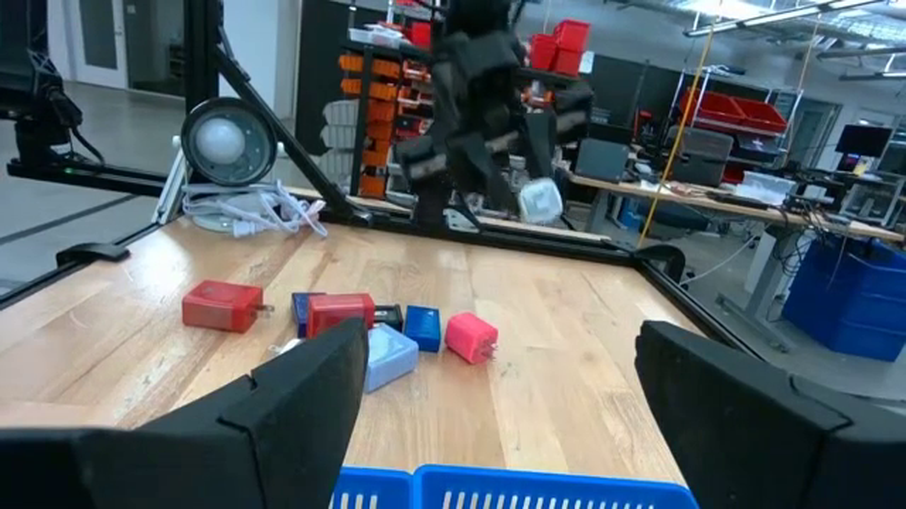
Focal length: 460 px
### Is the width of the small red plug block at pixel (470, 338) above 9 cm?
No

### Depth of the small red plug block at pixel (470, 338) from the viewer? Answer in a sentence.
Seen from the camera, the small red plug block at pixel (470, 338) lies at a depth of 42 cm.

